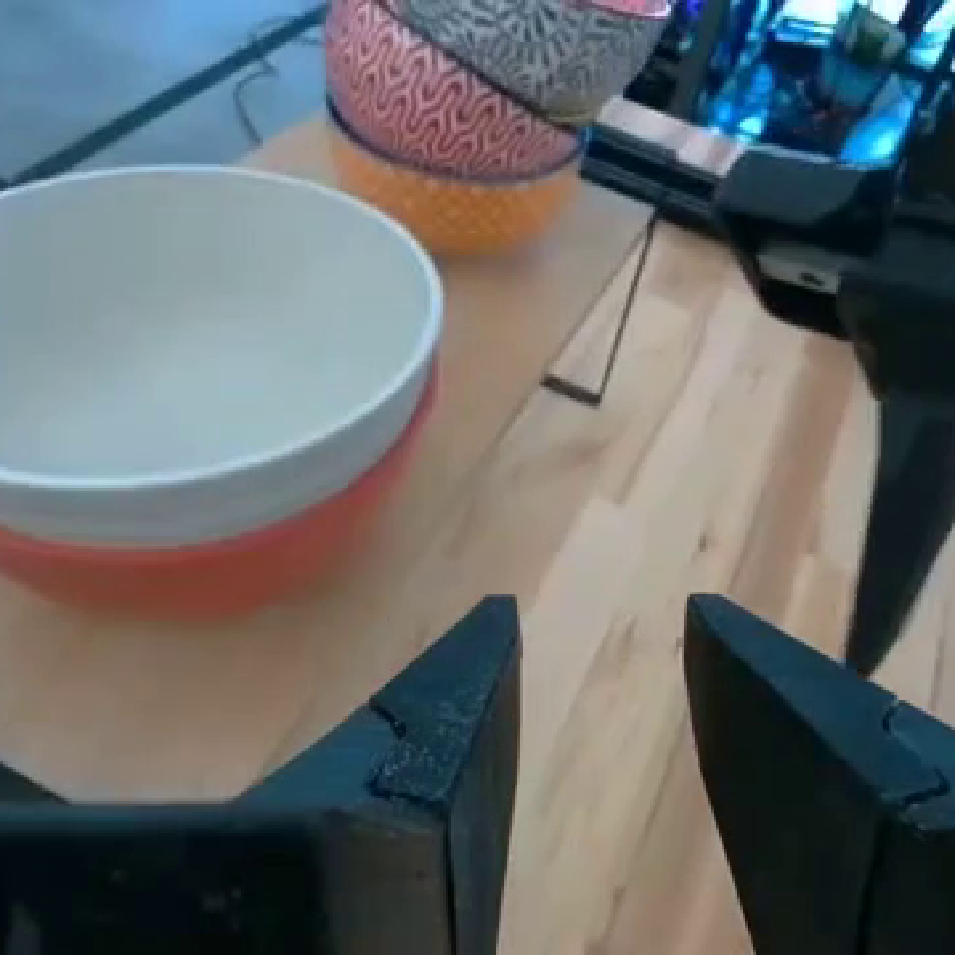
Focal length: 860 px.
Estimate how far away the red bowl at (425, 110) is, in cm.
34.7
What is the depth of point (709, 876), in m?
0.392
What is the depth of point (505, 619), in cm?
9.8
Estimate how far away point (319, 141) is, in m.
0.464
